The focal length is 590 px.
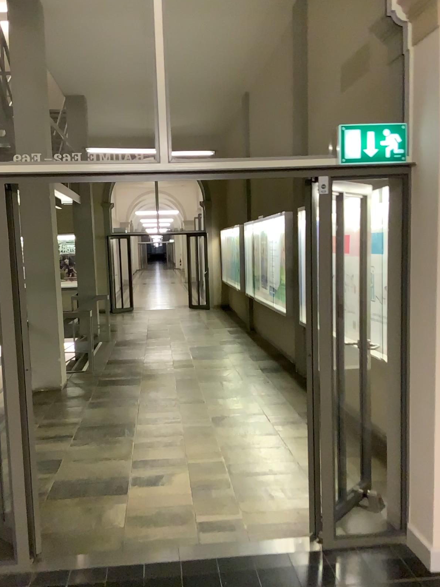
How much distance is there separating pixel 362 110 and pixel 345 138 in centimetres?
85

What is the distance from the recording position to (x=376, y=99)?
11.9 feet

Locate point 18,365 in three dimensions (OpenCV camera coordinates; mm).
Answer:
(-1071, 384, 3083)

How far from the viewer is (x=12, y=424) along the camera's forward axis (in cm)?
314

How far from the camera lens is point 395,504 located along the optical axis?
369 cm

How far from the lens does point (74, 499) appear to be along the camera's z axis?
13.3ft

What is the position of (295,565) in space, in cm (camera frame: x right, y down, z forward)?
(41, 148, 317)

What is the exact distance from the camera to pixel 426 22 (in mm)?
2914

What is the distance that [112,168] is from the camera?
3039 millimetres

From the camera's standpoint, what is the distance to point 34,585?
3.00 m

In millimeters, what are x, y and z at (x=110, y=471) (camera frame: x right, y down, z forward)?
(-859, 1388, 4530)

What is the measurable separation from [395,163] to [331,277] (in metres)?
0.75

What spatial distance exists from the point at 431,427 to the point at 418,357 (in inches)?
14.4

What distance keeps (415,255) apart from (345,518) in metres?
1.69

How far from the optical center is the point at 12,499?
3.31 metres

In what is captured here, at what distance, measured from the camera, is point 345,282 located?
3486mm

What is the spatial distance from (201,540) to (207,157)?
222 cm

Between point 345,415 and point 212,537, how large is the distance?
3.68 ft
